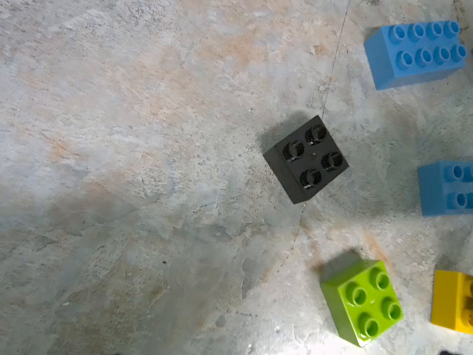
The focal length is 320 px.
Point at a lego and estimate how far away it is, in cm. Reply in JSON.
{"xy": [413, 52], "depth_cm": 20.7}
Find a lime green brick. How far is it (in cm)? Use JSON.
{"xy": [365, 307], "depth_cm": 16.8}
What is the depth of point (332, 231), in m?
0.190
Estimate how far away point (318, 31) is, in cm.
20.6
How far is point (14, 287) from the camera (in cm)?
13.5
